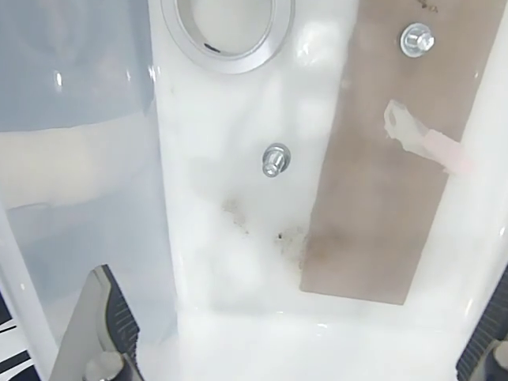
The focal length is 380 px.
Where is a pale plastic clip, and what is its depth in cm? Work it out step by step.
Position in the image: (427, 138)
Edge pixels: (383, 114), (467, 169)
Size in the image = √((467 − 383)² + (169 − 114)²) = 100 px
True size ≈ 4.9 cm
Depth = focal length × true size ÷ size in the image = 380 × 4.9 ÷ 100 = 18.6 cm
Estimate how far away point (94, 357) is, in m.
0.089
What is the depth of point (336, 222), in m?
0.198
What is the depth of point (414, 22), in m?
0.150
